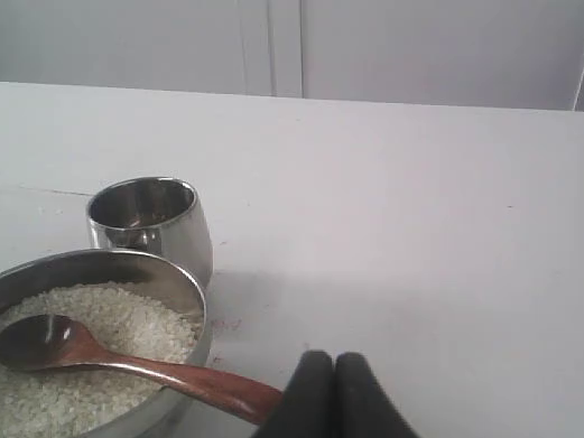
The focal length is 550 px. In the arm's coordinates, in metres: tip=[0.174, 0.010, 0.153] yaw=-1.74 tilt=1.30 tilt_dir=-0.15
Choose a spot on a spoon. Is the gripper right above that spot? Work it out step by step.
Spoon: pixel (141, 369)
Going straight down, the gripper lands: below the image
Offset right in the image ≈ -0.082 m
Offset up in the image ≈ 0.083 m
Image right, in the arm's axes = (cos(yaw), sin(yaw)) = (cos(-1.74), sin(-1.74)) = (-0.168, -0.986)
Image up, in the arm's axes = (-sin(yaw), cos(yaw)) = (0.986, -0.168)
Move = offset right × image right + offset up × image up = -0.082 × (-0.168, -0.986) + 0.083 × (0.986, -0.168) = (0.096, 0.067) m
Goal = tip + move = (0.174, 0.010) + (0.096, 0.067) = (0.270, 0.077) m
Length of the move = √(0.096² + 0.067²) = 0.117 m
Lined up (within 0.02 m)? 0.117 ≥ 0.02, so no
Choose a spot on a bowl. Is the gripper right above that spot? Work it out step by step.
Bowl: pixel (141, 260)
Going straight down, the gripper lands: below the image
Offset right in the image ≈ -0.112 m
Offset up in the image ≈ 0.181 m
Image right, in the arm's axes = (cos(yaw), sin(yaw)) = (cos(-1.74), sin(-1.74)) = (-0.168, -0.986)
Image up, in the arm's axes = (-sin(yaw), cos(yaw)) = (0.986, -0.168)
Move = offset right × image right + offset up × image up = -0.112 × (-0.168, -0.986) + 0.181 × (0.986, -0.168) = (0.197, 0.080) m
Goal = tip + move = (0.174, 0.010) + (0.197, 0.080) = (0.371, 0.090) m
Length of the move = √(0.197² + 0.080²) = 0.213 m
Lined up (within 0.02 m)? 0.213 ≥ 0.02, so no
